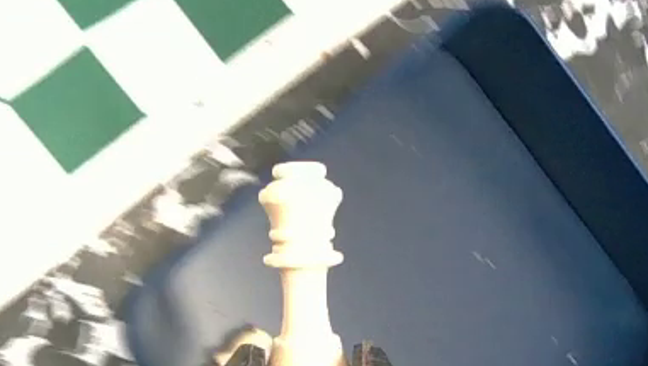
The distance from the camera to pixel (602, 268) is 33.3 centimeters.
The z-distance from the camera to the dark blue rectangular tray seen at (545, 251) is 32.6 centimeters.
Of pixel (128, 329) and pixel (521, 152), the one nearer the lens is pixel (128, 329).
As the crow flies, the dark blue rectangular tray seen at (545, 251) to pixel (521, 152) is 4.5 centimeters.
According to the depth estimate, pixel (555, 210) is 33.0 centimeters from the camera.
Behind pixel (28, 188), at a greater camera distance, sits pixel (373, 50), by 5.0 centimeters.
